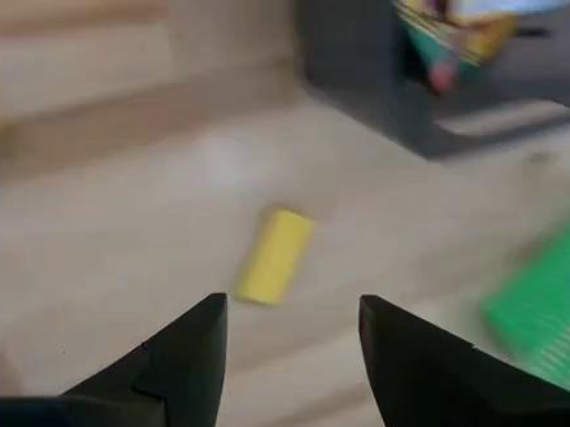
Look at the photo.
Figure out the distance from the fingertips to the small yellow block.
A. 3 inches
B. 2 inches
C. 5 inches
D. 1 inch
C.
